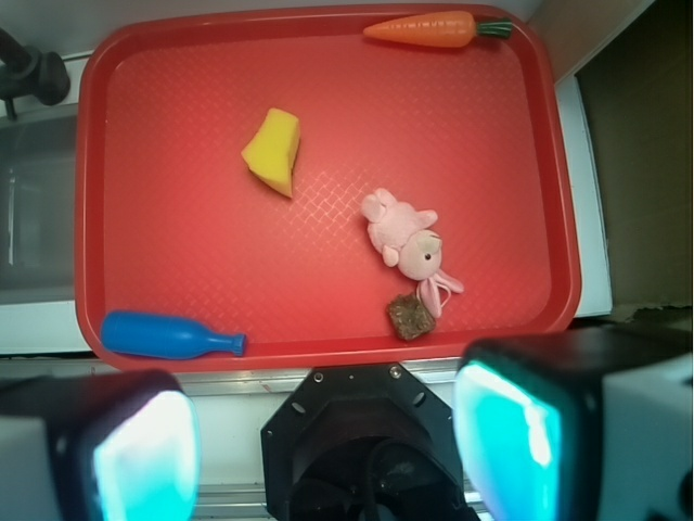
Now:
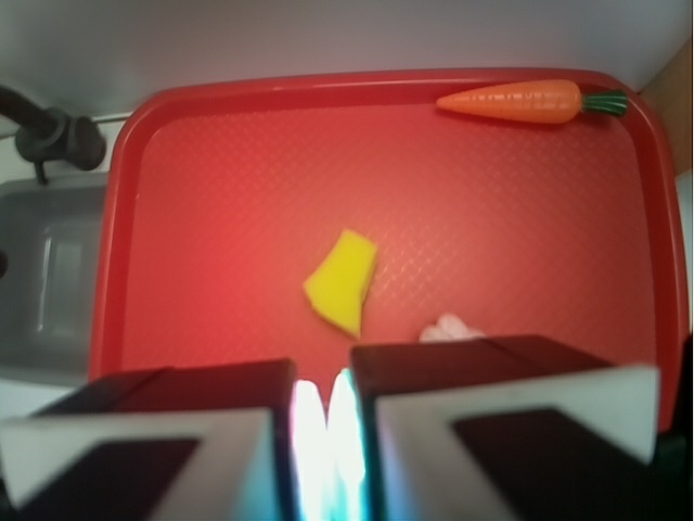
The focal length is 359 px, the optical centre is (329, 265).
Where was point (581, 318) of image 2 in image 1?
[484, 195]
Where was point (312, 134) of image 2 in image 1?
[262, 60]
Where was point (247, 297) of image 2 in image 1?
[215, 198]
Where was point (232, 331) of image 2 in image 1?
[204, 227]
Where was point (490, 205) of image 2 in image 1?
[410, 112]
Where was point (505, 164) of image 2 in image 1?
[420, 80]
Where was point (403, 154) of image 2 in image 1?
[339, 74]
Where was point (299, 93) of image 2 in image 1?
[249, 26]
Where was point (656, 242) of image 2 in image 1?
[538, 135]
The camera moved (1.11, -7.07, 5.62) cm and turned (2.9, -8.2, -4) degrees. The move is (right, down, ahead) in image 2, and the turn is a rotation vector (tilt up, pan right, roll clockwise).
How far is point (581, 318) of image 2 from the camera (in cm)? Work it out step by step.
In image 1: (484, 195)
Lens distortion: too large to triangulate
Depth by eye ≈ 23.2 cm
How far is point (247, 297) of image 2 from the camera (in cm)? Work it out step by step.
In image 1: (215, 198)
Lens distortion: small
With the camera's turn undone = (215, 198) rotated by (-2.9, 8.2, 4) degrees = (274, 213)
Parallax in y = 213 - 297 = -84 px
Pixels from centre = 213 - 265 = -52 px
Depth = (focal length · move down - pixels from centre · move ahead) / parallax = (359 · (-7.07) - (-52) · 5.62) / (-84) = (-2538.13 - (-292.24)) / (-84) = -2245.89 / (-84) = 26.7 cm
